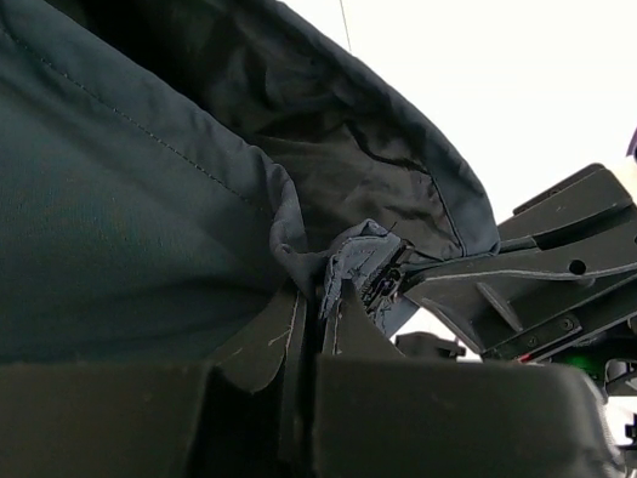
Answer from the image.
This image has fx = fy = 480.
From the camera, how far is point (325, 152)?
20.2 cm
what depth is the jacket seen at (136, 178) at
16.1 cm
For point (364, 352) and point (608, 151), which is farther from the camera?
point (608, 151)
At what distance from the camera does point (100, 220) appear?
15.1 cm
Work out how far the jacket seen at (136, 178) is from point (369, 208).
8.7 cm
